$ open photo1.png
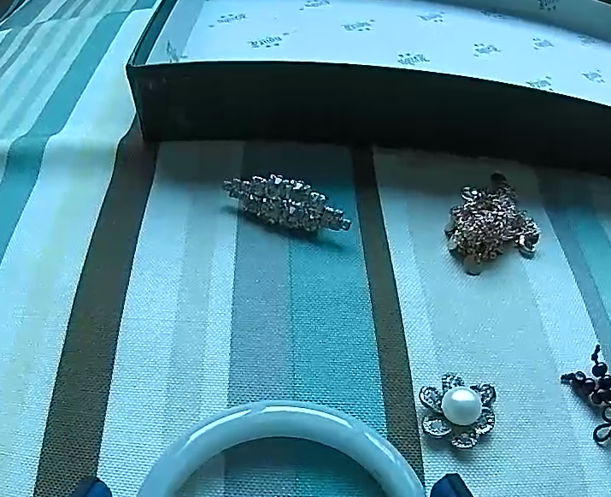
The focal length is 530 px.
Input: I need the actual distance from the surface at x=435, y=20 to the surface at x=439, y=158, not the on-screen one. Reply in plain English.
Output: I get 16.1 cm.
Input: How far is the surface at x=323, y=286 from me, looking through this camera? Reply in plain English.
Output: Estimated at 15.9 cm.
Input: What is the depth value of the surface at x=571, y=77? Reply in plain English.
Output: The surface at x=571, y=77 sits about 28.3 cm away.
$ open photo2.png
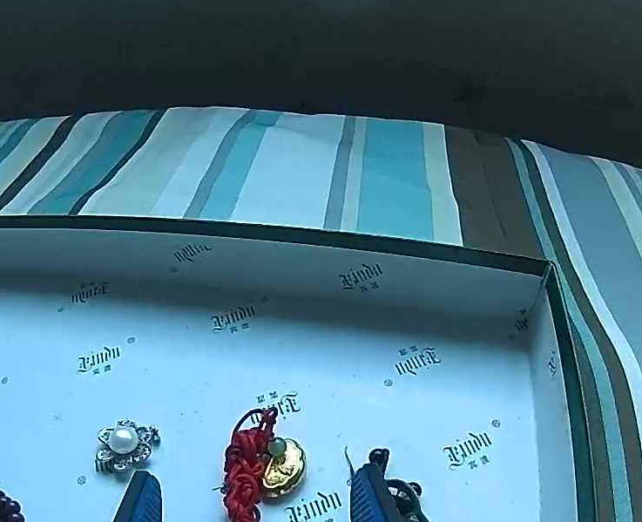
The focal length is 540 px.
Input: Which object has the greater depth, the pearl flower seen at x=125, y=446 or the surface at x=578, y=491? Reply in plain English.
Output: The pearl flower seen at x=125, y=446 is the farther one.
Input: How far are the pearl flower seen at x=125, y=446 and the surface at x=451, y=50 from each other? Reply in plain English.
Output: I get 56.2 cm.
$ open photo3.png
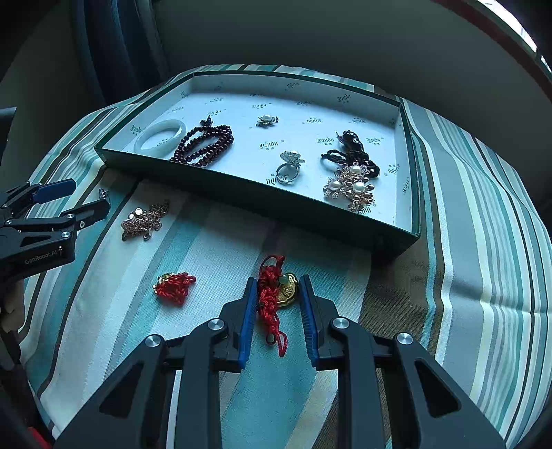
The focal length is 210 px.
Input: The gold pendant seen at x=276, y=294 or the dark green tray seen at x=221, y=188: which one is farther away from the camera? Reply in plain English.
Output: Probably the dark green tray.
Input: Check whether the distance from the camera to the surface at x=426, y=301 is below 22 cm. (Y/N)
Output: Y
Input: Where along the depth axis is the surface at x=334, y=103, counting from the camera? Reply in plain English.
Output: Roughly 24.3 cm.
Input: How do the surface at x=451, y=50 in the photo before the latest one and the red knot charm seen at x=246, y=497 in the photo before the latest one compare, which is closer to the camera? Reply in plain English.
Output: The red knot charm seen at x=246, y=497 in the photo before the latest one is the nearer one.
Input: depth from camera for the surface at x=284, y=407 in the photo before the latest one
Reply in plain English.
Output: It's 19.0 cm away.
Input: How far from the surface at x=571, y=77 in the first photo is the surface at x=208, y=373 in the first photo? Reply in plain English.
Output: Looks like 27.9 cm.
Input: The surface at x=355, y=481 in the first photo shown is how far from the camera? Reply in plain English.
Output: Looks like 11.8 cm.
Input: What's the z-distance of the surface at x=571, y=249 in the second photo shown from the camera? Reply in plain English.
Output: Somewhere near 29.5 cm.
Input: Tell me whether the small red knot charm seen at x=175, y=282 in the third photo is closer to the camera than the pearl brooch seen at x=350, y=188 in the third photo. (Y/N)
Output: Y
